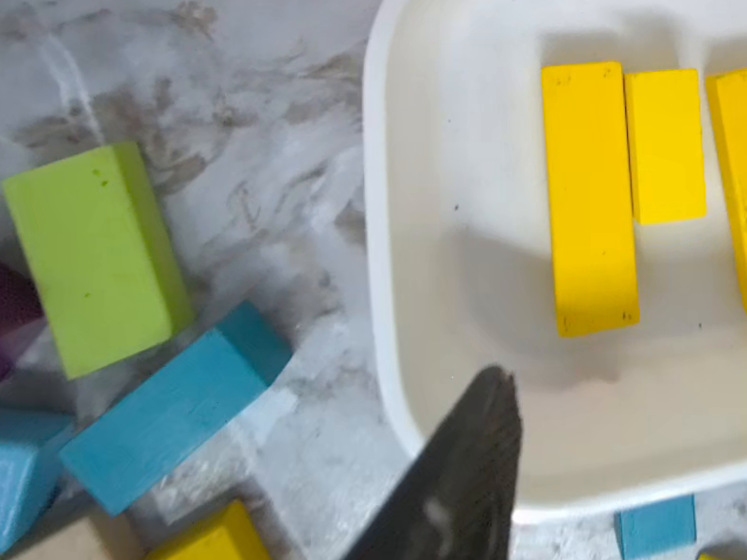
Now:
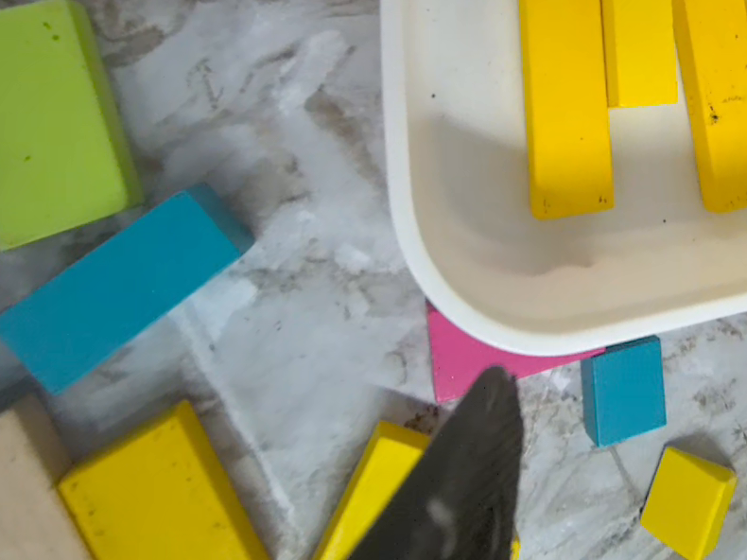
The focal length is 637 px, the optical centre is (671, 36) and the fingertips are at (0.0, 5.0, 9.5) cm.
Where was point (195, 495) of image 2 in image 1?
out of view
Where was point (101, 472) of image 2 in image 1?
out of view
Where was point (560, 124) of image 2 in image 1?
[580, 238]
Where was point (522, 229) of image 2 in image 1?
[546, 342]
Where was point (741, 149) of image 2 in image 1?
out of view
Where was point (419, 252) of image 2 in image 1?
[397, 398]
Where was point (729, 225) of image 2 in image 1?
out of view
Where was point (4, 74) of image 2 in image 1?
[64, 220]
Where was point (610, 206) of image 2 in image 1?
[636, 321]
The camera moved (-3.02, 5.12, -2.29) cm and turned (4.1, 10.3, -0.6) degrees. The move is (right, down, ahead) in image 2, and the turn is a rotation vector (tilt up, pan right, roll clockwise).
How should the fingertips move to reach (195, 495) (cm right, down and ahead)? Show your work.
Match in image 1: out of view, so can't triangulate
Depth ≈ 18.1 cm
Right of the camera ≈ -13.6 cm
Down from the camera ≈ 12.2 cm
Offset = (right, down, depth) − fingertips = (-13.6, 12.2, 18.1) − (0.0, 5.0, 9.5) = (-13.6, 7.2, 8.6) cm
Would closing now pinch that exact spot? no
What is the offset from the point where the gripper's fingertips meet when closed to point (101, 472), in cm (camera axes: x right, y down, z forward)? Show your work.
Match in image 1: out of view, so can't triangulate
Depth ≈ 17.3 cm
Right of the camera ≈ -15.5 cm
Down from the camera ≈ 11.1 cm
Offset = (right, down, depth) − fingertips = (-15.5, 11.1, 17.3) − (0.0, 5.0, 9.5) = (-15.5, 6.1, 7.8) cm
Would closing now pinch that exact spot? no
